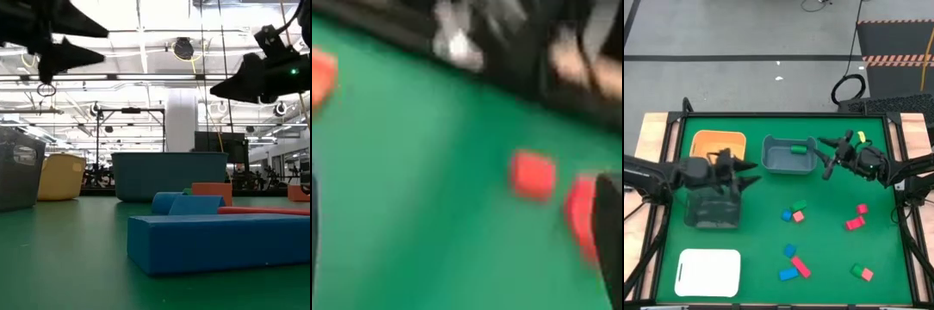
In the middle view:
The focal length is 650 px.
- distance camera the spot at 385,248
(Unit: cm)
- I'd say 43.5 centimeters.
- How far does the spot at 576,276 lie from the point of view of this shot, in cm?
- 48.0 centimeters.
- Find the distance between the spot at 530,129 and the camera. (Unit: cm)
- 61.9 centimeters, roughly.
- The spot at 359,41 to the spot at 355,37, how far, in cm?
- It's about 0.8 centimeters.
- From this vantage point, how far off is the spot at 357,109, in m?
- 0.551 meters from the camera.
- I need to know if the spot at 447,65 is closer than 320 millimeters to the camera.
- No
